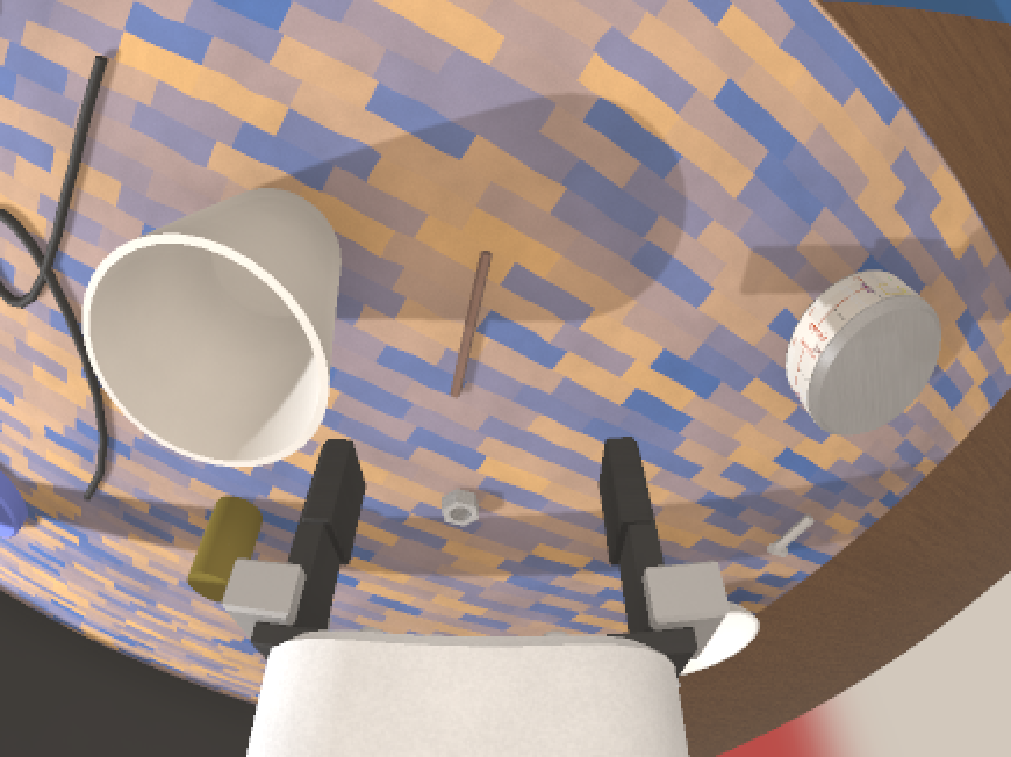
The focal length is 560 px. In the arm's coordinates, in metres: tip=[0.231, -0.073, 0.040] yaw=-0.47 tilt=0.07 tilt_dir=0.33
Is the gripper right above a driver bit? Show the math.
Driver bit: pixel (470, 321)
Spot straight below the gripper: (477, 300)
Error right in the picture ≈ -0.004 m
Error up in the picture ≈ -0.011 m
Picture right, in the arm's axes = (cos(yaw), sin(yaw)) = (cos(-0.47), sin(-0.47)) = (0.892, -0.453)
Picture up, in the arm's axes = (-sin(yaw), cos(yaw)) = (0.453, 0.892)
Move = error right · picture right + error up · picture up = -0.004 · (0.892, -0.453) + (-0.011) · (0.453, 0.892) = (-0.009, -0.008) m
New position = tip + move = (0.231, -0.073) + (-0.009, -0.008) = (0.222, -0.081) m
Distance to move = √((-0.009)² + (-0.008)²) = 0.012 m
Lined up (within 0.02 m)? 0.012 < 0.02, so yes
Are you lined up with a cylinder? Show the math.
Cylinder: pixel (224, 546)
Spot straight below the gripper: (477, 300)
Error right in the picture ≈ -0.152 m
Error up in the picture ≈ -0.129 m
Picture right, in the arm's axes = (cos(yaw), sin(yaw)) = (cos(-0.47), sin(-0.47)) = (0.892, -0.453)
Picture up, in the arm's axes = (-sin(yaw), cos(yaw)) = (0.453, 0.892)
Move = error right · picture right + error up · picture up = -0.152 · (0.892, -0.453) + (-0.129) · (0.453, 0.892) = (-0.194, -0.046) m
New position = tip + move = (0.231, -0.073) + (-0.194, -0.046) = (0.037, -0.119) m
Distance to move = √((-0.194)² + (-0.046)²) = 0.199 m
Lined up (within 0.02 m)? 0.199 ≥ 0.02, so no
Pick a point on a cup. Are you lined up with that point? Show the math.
Cup: pixel (221, 328)
Spot straight below the gripper: (477, 300)
Error right in the picture ≈ -0.109 m
Error up in the picture ≈ 0.003 m
Picture right, in the arm's axes = (cos(yaw), sin(yaw)) = (cos(-0.47), sin(-0.47)) = (0.892, -0.453)
Picture up, in the arm's axes = (-sin(yaw), cos(yaw)) = (0.453, 0.892)
Move = error right · picture right + error up · picture up = -0.109 · (0.892, -0.453) + 0.003 · (0.453, 0.892) = (-0.096, 0.052) m
New position = tip + move = (0.231, -0.073) + (-0.096, 0.052) = (0.135, -0.021) m
Distance to move = √((-0.096)² + 0.052²) = 0.109 m
Lined up (within 0.02 m)? 0.109 ≥ 0.02, so no
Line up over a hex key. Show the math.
Hex key: pixel (789, 535)
Spot straight below the gripper: (477, 300)
Error right in the picture ≈ 0.210 m
Error up in the picture ≈ -0.197 m
Picture right, in the arm's axes = (cos(yaw), sin(yaw)) = (cos(-0.47), sin(-0.47)) = (0.892, -0.453)
Picture up, in the arm's axes = (-sin(yaw), cos(yaw)) = (0.453, 0.892)
Move = error right · picture right + error up · picture up = 0.210 · (0.892, -0.453) + (-0.197) · (0.453, 0.892) = (0.098, -0.271) m
New position = tip + move = (0.231, -0.073) + (0.098, -0.271) = (0.329, -0.344) m
Distance to move = √(0.098² + (-0.271)²) = 0.288 m
Lined up before moving (within 0.02 m)? 0.288 ≥ 0.02, so no
